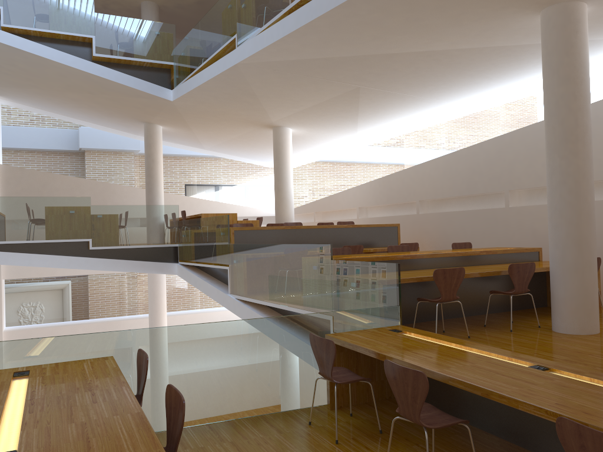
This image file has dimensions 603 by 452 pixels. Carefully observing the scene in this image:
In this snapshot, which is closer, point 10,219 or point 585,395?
point 585,395

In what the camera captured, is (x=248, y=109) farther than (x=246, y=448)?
Yes

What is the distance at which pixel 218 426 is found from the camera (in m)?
3.93

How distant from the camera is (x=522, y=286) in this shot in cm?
544

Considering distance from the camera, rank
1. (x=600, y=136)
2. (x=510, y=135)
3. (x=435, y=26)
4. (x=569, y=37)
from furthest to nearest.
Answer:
(x=510, y=135)
(x=600, y=136)
(x=435, y=26)
(x=569, y=37)

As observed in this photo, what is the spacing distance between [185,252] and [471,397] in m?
7.02

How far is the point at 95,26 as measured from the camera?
969 centimetres

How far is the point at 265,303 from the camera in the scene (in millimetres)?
6942

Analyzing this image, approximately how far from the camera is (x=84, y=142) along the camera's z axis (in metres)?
13.9

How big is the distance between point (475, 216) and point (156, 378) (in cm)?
646

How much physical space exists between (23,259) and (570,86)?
8685 millimetres

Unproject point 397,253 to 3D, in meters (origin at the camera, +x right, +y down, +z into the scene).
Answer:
(1.17, 0.34, 6.37)

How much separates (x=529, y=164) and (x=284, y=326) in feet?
17.3

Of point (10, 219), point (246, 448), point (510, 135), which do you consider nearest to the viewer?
point (246, 448)

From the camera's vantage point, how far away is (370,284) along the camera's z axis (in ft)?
16.4

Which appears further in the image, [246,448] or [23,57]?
[23,57]

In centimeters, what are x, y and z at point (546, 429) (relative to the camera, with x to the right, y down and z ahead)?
(151, 126, 323)

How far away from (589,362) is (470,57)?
4.41 meters

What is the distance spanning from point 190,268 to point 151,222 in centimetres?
119

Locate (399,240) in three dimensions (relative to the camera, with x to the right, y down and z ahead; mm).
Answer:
(1768, 260, 9418)

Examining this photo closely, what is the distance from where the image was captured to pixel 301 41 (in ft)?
21.1

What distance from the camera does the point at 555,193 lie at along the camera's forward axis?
5201 millimetres

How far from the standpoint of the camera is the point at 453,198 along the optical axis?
9.57 meters
